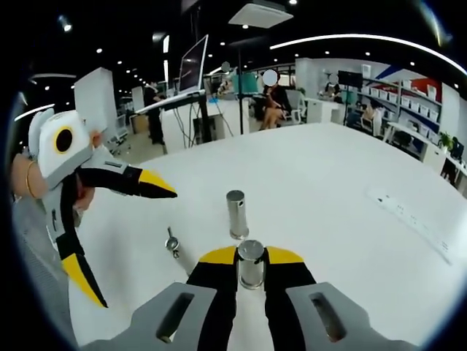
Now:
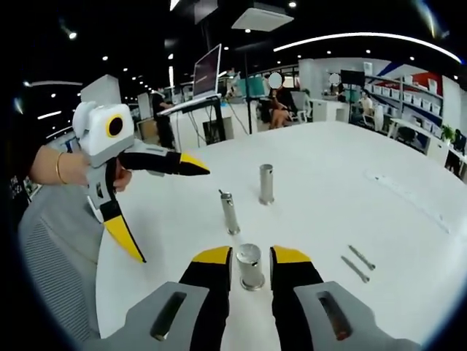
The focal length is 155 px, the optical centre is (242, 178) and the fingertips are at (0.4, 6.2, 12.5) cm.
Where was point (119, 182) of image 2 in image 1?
[80, 202]
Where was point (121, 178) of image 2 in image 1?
[82, 196]
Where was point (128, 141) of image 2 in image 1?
[82, 155]
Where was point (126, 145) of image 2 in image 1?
[81, 159]
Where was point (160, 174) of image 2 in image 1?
[122, 194]
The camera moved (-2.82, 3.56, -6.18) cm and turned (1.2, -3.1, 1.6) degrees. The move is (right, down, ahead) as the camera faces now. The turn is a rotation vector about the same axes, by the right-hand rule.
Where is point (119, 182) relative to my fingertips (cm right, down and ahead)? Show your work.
Match in image 1: (80, 202)
Lens distortion: too large to triangulate
Estimated depth ≈ 17.1 cm
Right of the camera ≈ -17.8 cm
Down from the camera ≈ 0.5 cm
From the fingertips = (right, down, depth) − fingertips = (-17.8, 0.5, 17.1) − (0.4, 6.2, 12.5) = (-18.2, -5.7, 4.6) cm
Between the fingers? no
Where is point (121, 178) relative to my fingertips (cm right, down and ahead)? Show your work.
Match in image 1: (82, 196)
Lens distortion: too large to triangulate
Estimated depth ≈ 17.6 cm
Right of the camera ≈ -17.7 cm
Down from the camera ≈ -0.1 cm
From the fingertips = (right, down, depth) − fingertips = (-17.7, -0.1, 17.6) − (0.4, 6.2, 12.5) = (-18.1, -6.3, 5.1) cm
Between the fingers? no
